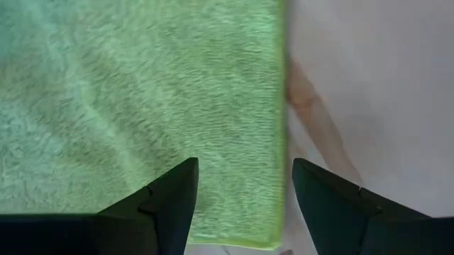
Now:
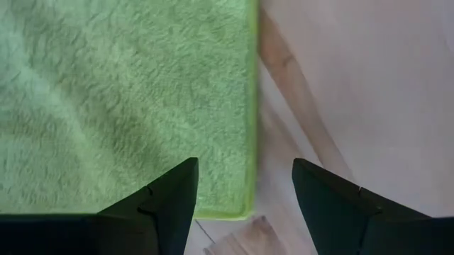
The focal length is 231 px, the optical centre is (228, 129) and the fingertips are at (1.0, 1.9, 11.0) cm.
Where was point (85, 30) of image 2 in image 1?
[136, 76]
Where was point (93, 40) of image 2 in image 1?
[141, 84]
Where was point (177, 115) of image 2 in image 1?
[210, 148]
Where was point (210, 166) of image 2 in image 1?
[240, 196]
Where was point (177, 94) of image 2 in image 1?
[210, 129]
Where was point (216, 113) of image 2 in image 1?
[245, 147]
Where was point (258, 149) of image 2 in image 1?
[285, 182]
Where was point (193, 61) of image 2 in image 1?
[224, 100]
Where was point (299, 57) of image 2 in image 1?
[324, 96]
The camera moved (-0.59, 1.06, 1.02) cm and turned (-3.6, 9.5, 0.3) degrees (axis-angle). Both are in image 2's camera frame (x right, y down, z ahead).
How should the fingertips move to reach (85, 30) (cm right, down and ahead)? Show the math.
In image 1: (136, 76)
Lens distortion: small
Corrected for the turn = (136, 76) rotated by (3.6, -9.5, -0.3) degrees = (85, 56)
Parallax in y = 56 − 30 = 26 px
Pixels from centre = 56 − 129 = -73 px
Depth = (focal length × move down − pixels from centre × move ahead) / parallax = (231 × 1.06 − (-73) × 1.02) / 26 = (244.86 − (-74.46)) / 26 = 319.32 / 26 = 12.3 cm
Right of the camera = (x − centre x) × depth / focal length = (85 − 228) × 12.3 / 231 = -7.6 cm
Down from the camera = (y − centre y) × depth / focal length = (30 − 129) × 12.3 / 231 = -5.3 cm
From the fingertips = (right, down, depth) − fingertips = (-7.6, -5.3, 12.3) − (1.0, 1.9, 11.0) = (-8.6, -7.2, 1.3) cm
If I closed now, would that point be between the fingertips? no
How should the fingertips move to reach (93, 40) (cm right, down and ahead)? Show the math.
In image 1: (141, 84)
Lens distortion: small
Corrected for the turn = (141, 84) rotated by (3.6, -9.5, -0.3) degrees = (92, 65)
Parallax in y = 65 − 40 = 25 px
Pixels from centre = 65 − 129 = -64 px
Depth = (focal length × move down − pixels from centre × move ahead) / parallax = (231 × 1.06 − (-64) × 1.02) / 25 = (244.86 − (-65.28)) / 25 = 310.14 / 25 = 12.4 cm
Right of the camera ≈ -7.4 cm
Down from the camera ≈ -4.8 cm
From the fingertips = (right, down, depth) − fingertips = (-7.4, -4.8, 12.4) − (1.0, 1.9, 11.0) = (-8.4, -6.7, 1.4) cm
If I closed now, would that point be between the fingertips? no
